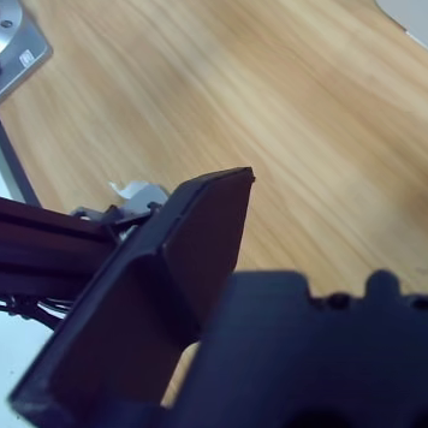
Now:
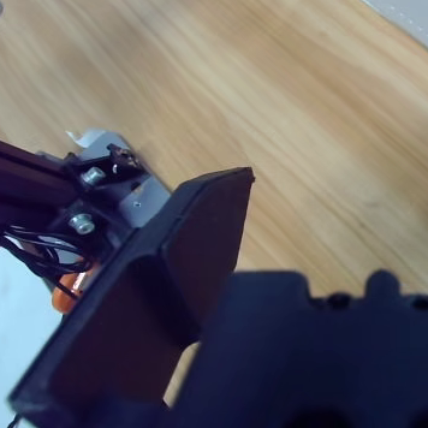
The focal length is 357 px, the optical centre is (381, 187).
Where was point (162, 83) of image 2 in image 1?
[206, 132]
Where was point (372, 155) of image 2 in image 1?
[426, 213]
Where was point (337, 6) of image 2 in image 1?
[386, 47]
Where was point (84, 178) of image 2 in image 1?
[121, 236]
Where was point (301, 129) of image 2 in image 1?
[347, 182]
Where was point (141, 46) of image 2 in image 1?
[186, 92]
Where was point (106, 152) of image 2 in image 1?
[146, 209]
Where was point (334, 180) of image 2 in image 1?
[384, 242]
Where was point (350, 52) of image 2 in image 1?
[401, 96]
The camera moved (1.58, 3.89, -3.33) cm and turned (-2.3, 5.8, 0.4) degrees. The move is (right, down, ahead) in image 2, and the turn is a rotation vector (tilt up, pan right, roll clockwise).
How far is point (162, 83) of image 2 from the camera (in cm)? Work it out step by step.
Same point in image 1: (206, 132)
Lens distortion: small
Without the rotation = (206, 132) rotated by (2.3, -5.8, -0.4) degrees = (157, 115)
Shift in y = 115 − 83 = 32 px
Pixels from centre = 115 − 187 = -72 px
Depth = (focal length × move down − pixels from centre × move ahead) / shift = (357 × 3.89 − (-72) × (-3.33)) / 32 = (1388.73 − 239.76) / 32 = 1148.97 / 32 = 35.9 cm
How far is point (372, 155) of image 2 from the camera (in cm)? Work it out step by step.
Same point in image 1: (426, 213)
Lens distortion: small
Without the rotation = (426, 213) rotated by (2.3, -5.8, -0.4) degrees = (390, 198)
Shift in y = 198 − 155 = 43 px
Pixels from centre = 198 − 187 = 11 px
Depth = (focal length × move down − pixels from centre × move ahead) / shift = (357 × 3.89 − 11 × (-3.33)) / 43 = (1388.73 − (-36.63)) / 43 = 1425.36 / 43 = 33.1 cm
